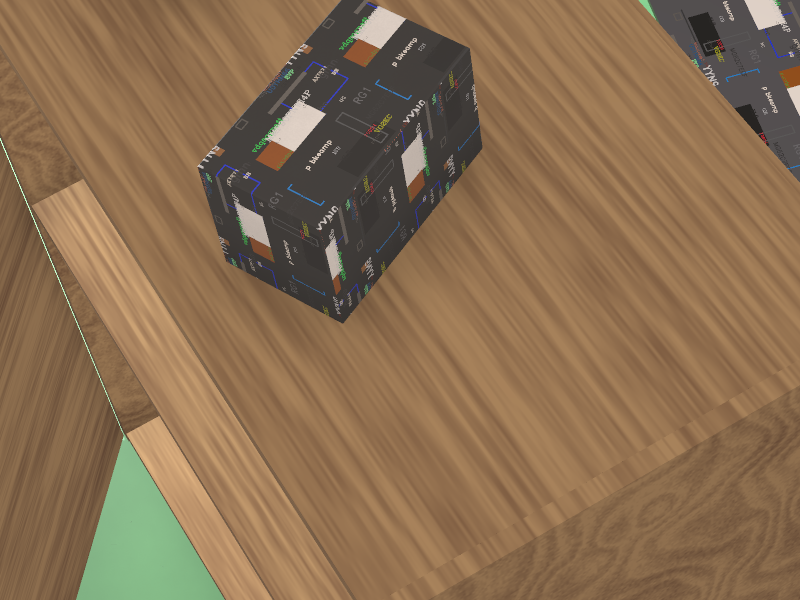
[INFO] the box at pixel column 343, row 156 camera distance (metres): 0.99
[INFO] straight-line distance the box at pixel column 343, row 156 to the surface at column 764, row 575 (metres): 0.32
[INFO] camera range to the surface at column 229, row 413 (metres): 1.36
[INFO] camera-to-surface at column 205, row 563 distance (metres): 1.64
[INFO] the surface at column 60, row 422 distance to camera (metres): 1.57
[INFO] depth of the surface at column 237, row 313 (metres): 1.05
